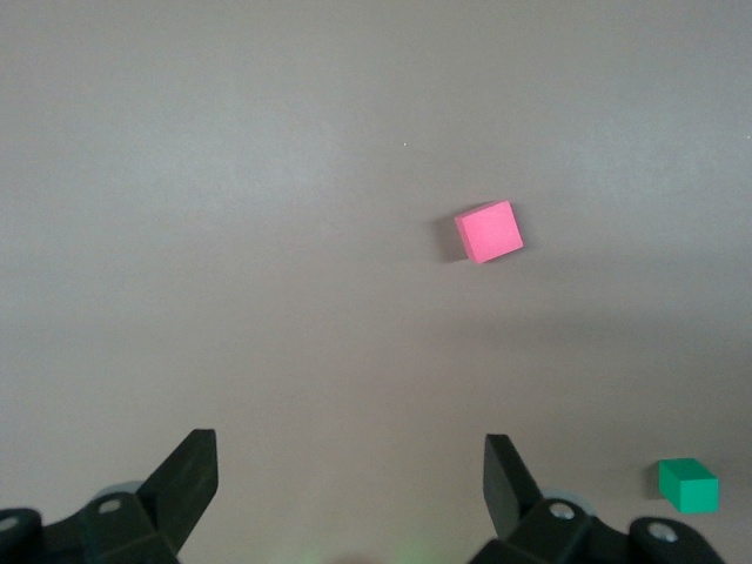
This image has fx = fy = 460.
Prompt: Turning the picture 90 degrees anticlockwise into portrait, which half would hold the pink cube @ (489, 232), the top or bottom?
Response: top

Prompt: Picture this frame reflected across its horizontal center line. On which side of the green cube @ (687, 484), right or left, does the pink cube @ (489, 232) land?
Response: left

